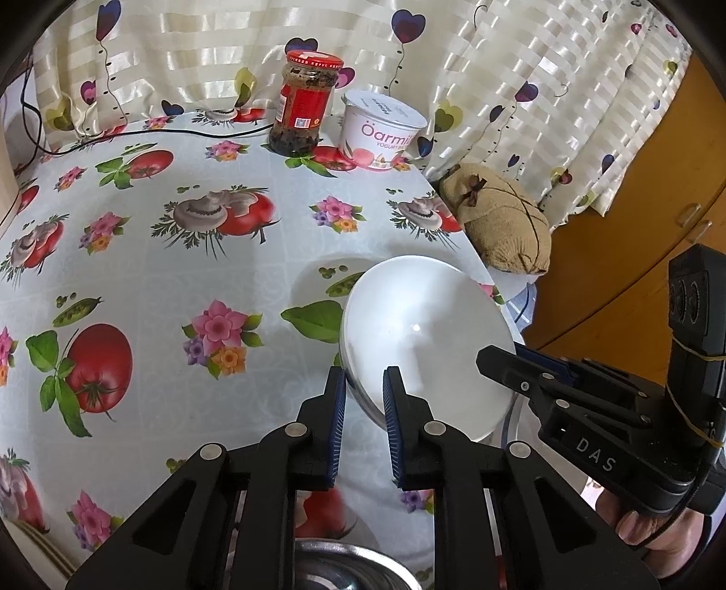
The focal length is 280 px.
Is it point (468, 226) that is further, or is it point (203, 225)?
point (468, 226)

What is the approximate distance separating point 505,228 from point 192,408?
54.9cm

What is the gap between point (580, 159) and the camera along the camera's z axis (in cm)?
49.6

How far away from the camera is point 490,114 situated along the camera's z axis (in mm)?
396

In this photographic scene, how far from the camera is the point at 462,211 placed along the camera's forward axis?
51.3 centimetres

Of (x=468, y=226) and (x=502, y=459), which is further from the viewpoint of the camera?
(x=468, y=226)

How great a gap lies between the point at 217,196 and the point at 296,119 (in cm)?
12.7

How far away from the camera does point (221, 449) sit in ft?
0.213

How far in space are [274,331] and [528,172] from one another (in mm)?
805

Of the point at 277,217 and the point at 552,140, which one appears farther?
the point at 552,140

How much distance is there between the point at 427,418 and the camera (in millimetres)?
82

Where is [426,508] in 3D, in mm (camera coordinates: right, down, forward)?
(46, 143, 153)

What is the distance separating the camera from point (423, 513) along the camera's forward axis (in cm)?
15.1

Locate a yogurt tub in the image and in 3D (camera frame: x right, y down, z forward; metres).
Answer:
[381, 130], at (0.025, -0.210, 0.288)

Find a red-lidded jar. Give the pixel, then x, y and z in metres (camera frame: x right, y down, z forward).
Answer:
(304,109), at (-0.063, -0.220, 0.254)

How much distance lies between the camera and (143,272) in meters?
0.173

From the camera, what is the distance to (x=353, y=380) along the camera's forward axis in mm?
115

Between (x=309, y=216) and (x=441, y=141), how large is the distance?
394 millimetres

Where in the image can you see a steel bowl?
[345,567]

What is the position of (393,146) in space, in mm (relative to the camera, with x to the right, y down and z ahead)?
(42, -201, 314)

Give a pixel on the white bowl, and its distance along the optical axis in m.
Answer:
(427, 345), 0.172 m

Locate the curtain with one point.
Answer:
[499,68]
